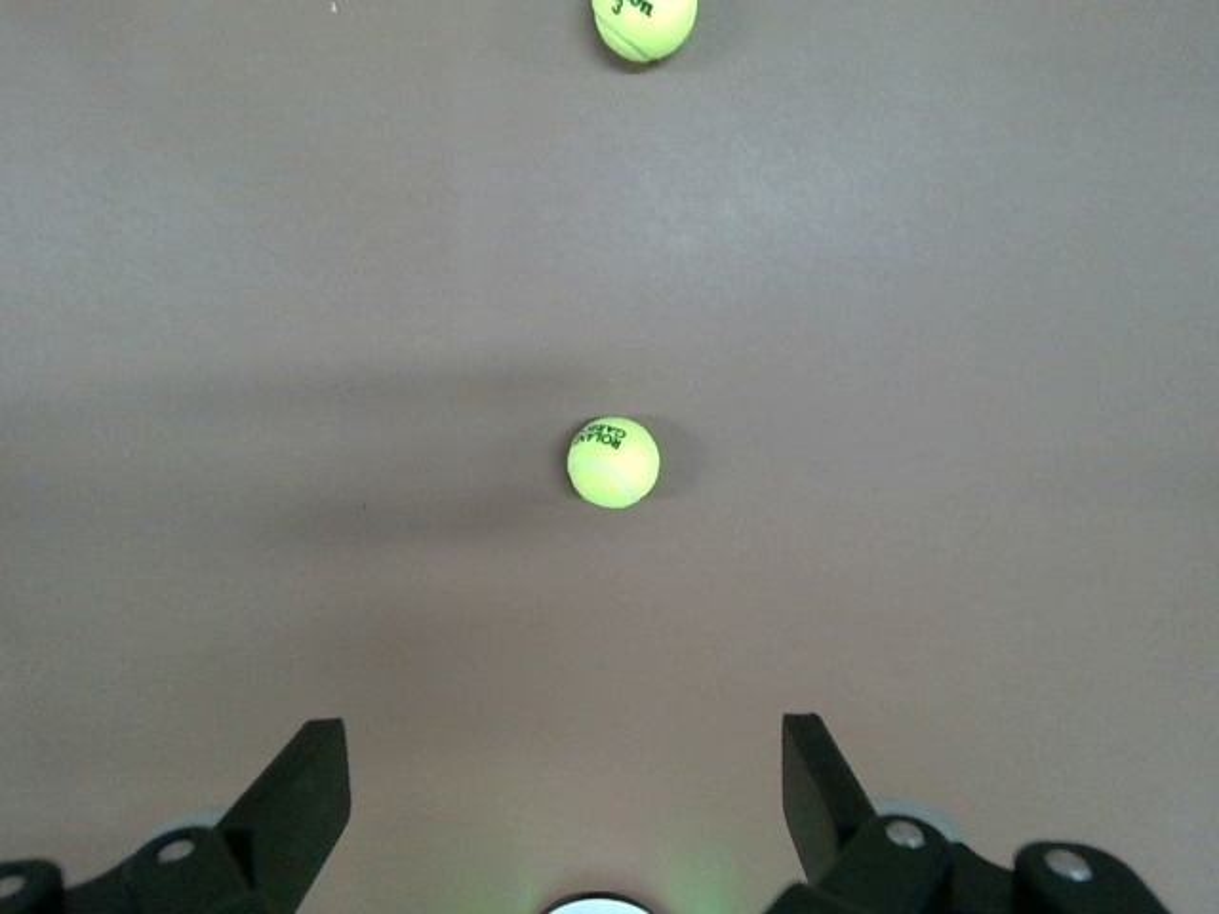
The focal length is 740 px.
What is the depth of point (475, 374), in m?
0.572
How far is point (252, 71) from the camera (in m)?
0.518
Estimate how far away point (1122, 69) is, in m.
0.515
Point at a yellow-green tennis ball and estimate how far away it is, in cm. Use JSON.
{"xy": [616, 456], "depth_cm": 52.5}
